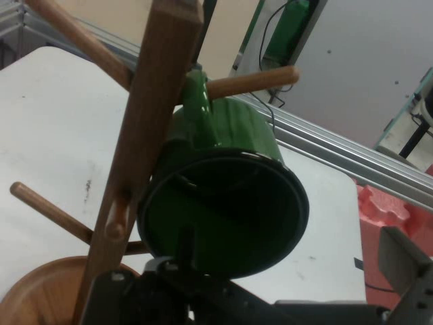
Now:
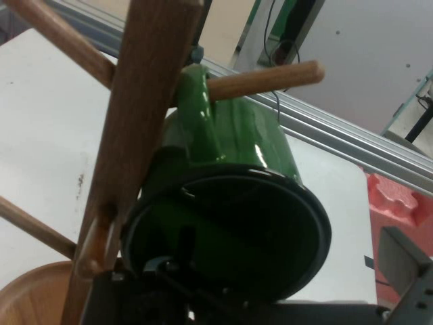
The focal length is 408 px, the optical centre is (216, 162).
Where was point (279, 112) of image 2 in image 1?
[274, 126]
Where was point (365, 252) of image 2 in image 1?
[354, 255]
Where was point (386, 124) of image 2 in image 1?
[378, 138]
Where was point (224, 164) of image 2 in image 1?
[220, 148]
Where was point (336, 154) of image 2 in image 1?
[329, 166]
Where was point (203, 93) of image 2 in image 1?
[204, 92]
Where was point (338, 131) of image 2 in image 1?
[330, 144]
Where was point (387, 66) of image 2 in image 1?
[376, 83]
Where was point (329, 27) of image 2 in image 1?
[321, 47]
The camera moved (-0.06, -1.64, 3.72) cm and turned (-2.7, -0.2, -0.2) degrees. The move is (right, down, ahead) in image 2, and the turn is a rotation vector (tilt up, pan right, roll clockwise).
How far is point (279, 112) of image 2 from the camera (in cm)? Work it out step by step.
Match in image 1: (274, 126)
Lens distortion: small
Corrected for the turn = (274, 126) rotated by (2.7, 0.2, 0.2) degrees = (276, 107)
Parallax in y = 107 − 112 = -5 px, too small to triangulate
Depth by eye ≈ 85.3 cm
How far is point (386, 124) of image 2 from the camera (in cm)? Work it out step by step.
Match in image 1: (378, 138)
Lens distortion: small
Corrected for the turn = (378, 138) rotated by (2.7, 0.2, 0.2) degrees = (380, 119)
Parallax in x = 380 − 386 = -6 px, too small to triangulate
Depth by eye ≈ 108.5 cm
